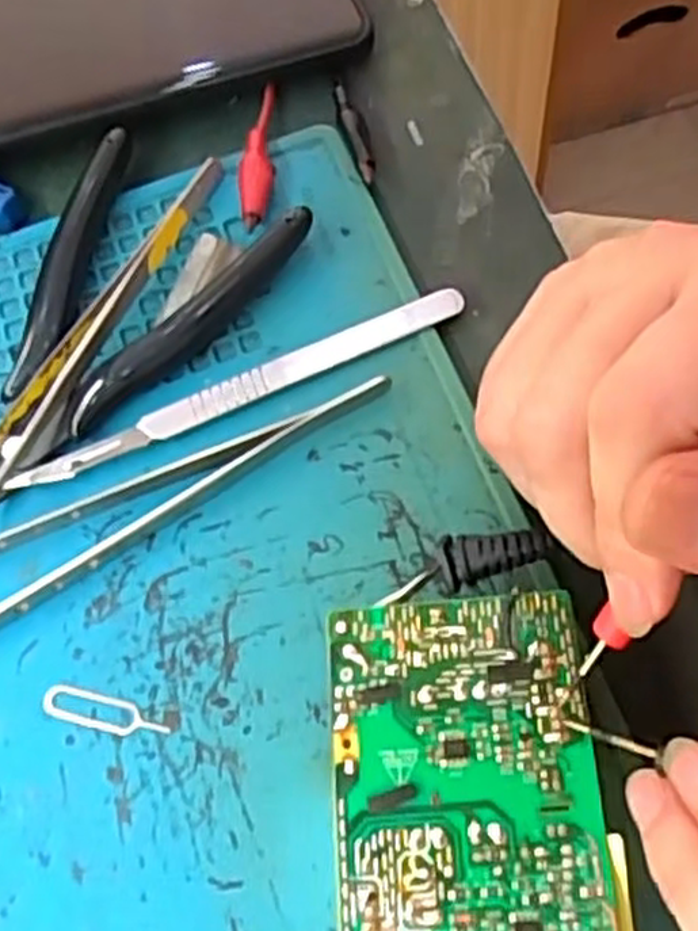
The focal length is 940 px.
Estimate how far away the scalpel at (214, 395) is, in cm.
26.6
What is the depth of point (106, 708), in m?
0.231
